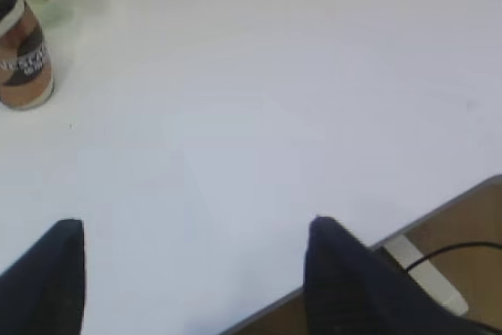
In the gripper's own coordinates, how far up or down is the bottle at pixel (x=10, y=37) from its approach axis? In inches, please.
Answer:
Down by 1.3 inches.
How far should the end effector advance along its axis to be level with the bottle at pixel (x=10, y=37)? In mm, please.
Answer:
351 millimeters.
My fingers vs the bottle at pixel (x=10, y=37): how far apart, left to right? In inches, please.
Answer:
Left by 6.0 inches.
